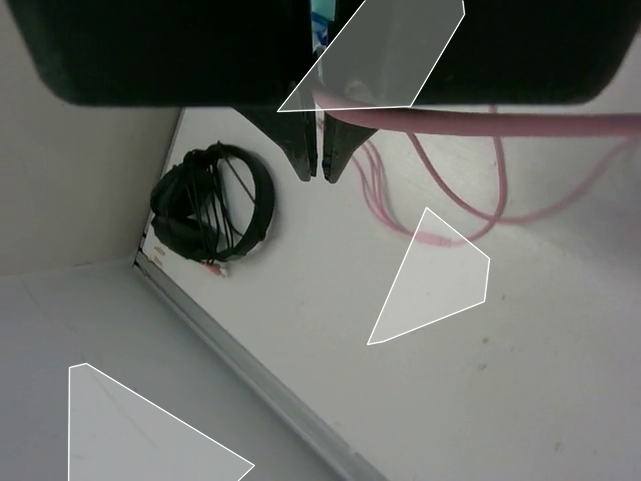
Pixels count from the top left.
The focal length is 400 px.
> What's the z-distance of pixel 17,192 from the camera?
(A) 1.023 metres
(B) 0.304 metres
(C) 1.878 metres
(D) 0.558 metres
(D)
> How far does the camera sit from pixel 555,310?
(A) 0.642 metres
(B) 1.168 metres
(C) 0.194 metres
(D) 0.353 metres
(D)
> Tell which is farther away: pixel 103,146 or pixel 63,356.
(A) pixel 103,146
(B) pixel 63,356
(A)
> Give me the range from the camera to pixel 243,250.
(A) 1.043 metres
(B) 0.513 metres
(B)
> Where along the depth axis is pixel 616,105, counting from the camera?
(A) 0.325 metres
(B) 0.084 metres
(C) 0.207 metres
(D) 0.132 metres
(A)
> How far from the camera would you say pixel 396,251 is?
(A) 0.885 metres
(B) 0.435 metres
(B)
